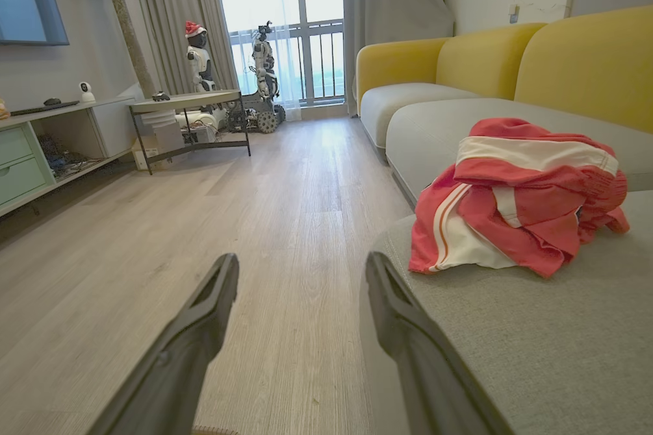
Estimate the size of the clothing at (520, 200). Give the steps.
Actual size ≈ 16.7 cm
Endpoints: (518, 265), (523, 120)
Apparent size = √((523 - 518)² + (265 - 120)²) = 145 px
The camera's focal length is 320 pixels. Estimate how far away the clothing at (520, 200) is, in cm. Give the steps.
Distance from the camera = focal length · actual size / apparent size = 320 · 16.7 / 145 = 36.9 cm
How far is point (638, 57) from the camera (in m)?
0.899
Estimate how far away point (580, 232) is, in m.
0.373
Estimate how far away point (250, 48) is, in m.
3.548
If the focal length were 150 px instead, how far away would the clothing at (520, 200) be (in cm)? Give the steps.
Distance from the camera = focal length · actual size / apparent size = 150 · 16.7 / 145 = 17.3 cm
